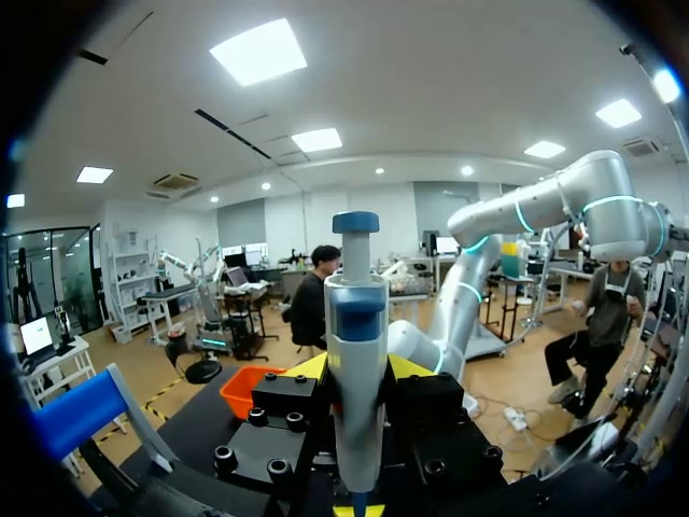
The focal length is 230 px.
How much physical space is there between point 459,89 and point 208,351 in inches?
159.09

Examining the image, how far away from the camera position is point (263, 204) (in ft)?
17.084

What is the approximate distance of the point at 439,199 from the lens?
16.531 feet

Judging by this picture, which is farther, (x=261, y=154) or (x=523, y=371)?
(x=261, y=154)

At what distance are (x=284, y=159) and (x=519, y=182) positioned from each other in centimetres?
559.0

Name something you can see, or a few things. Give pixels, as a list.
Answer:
- pipette [355,366]

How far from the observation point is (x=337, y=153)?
3391 mm

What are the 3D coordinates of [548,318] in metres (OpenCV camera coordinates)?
(2.782, 0.700, 2.379)

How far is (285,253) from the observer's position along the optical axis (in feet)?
17.568

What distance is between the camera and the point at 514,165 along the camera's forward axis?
132.26 inches

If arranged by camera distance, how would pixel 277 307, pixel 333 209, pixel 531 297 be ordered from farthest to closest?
pixel 333 209 → pixel 277 307 → pixel 531 297

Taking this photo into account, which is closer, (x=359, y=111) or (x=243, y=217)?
(x=359, y=111)

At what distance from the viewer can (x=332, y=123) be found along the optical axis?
2351mm

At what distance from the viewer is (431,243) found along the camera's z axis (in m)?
4.913

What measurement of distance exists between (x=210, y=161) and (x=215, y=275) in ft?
5.659

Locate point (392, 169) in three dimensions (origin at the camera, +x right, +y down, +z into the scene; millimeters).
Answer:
(707, -1938, 4094)

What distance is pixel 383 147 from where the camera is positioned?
10.571 ft

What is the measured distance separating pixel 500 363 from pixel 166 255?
374.0 cm
